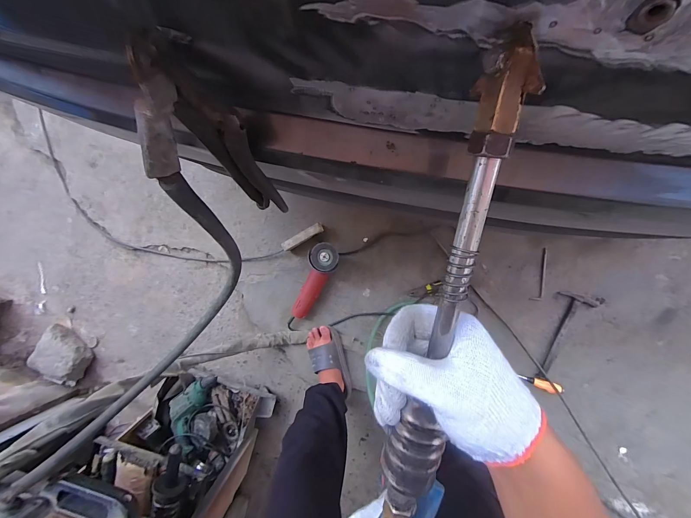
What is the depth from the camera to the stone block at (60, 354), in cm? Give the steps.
Opposite edges: (38, 341), (86, 370)
Real span parallel to the image plane ≈ 22.4 cm
Span in the image = √((86 − 38)² + (370 − 341)²) = 56 px
Focal length ≈ 300 px
Depth = focal length × real span ÷ span in the image = 300 × 22.4 ÷ 56 = 120.0 cm
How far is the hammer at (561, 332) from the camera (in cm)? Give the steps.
Opposite edges: (604, 298), (544, 370)
Real span parallel to the image plane ≈ 31.3 cm
Span in the image = √((604 − 544)² + (370 − 298)²) = 94 px
Depth = focal length × real span ÷ span in the image = 300 × 31.3 ÷ 94 = 99.9 cm
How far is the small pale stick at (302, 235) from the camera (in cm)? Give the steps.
Opposite edges: (282, 248), (322, 225)
Real span parallel to the image plane ≈ 16.9 cm
Span in the image = √((322 − 282)² + (248 − 225)²) = 46 px
Depth = focal length × real span ÷ span in the image = 300 × 16.9 ÷ 46 = 110.2 cm
